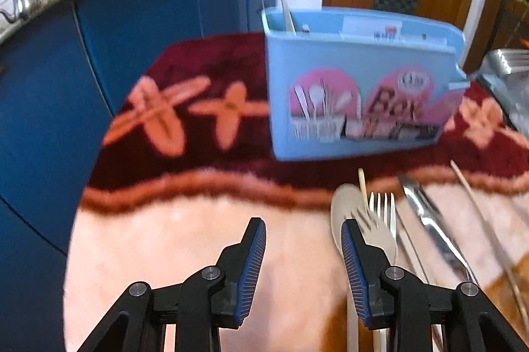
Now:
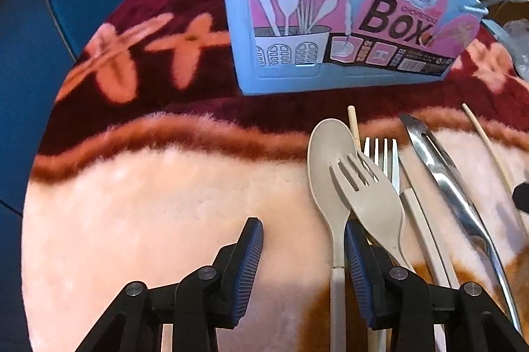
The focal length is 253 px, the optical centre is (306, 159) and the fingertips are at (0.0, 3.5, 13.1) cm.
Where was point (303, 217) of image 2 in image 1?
[325, 254]
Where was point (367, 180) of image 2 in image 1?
[371, 227]
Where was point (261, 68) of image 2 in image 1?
[293, 140]
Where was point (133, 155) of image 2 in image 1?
[189, 201]
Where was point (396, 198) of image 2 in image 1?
[392, 239]
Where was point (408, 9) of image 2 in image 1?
[403, 95]
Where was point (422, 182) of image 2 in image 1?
[413, 226]
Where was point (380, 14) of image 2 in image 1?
[382, 101]
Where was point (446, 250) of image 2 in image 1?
[431, 275]
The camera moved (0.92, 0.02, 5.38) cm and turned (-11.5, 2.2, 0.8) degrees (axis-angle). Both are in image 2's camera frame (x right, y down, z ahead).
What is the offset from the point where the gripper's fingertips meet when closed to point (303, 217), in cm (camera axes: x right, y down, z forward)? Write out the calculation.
Match in image 1: (325, 254)
Lens distortion: too large to triangulate
Estimated depth ≈ 12.6 cm
Right of the camera = (x - centre x) · depth / focal length = (303 - 306) · 12.6 / 253 = -0.1 cm
Down from the camera = (y - centre y) · depth / focal length = (217 - 159) · 12.6 / 253 = 2.9 cm
From the fingertips = (right, down, depth) - fingertips = (-0.1, 2.9, 12.6) - (0.0, 3.5, 13.1) = (-0.1, -0.6, -0.5) cm
If I closed now, would that point be between the fingertips? yes
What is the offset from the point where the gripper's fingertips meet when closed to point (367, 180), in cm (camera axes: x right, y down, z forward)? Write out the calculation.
Match in image 1: (371, 227)
Lens distortion: small
With the camera's turn undone = (371, 227) rotated by (11.5, -2.2, -0.8) degrees = (359, 174)
Disparity in x = 359 - 367 = -8 px, too small to triangulate
Estimated depth ≈ 12.8 cm
Right of the camera = (x - centre x) · depth / focal length = (367 - 306) · 12.8 / 253 = 3.1 cm
Down from the camera = (y - centre y) · depth / focal length = (180 - 159) · 12.8 / 253 = 1.1 cm
From the fingertips = (right, down, depth) - fingertips = (3.1, 1.1, 12.8) - (0.0, 3.5, 13.1) = (3.1, -2.4, -0.3) cm
If I closed now, would that point be between the fingertips? no
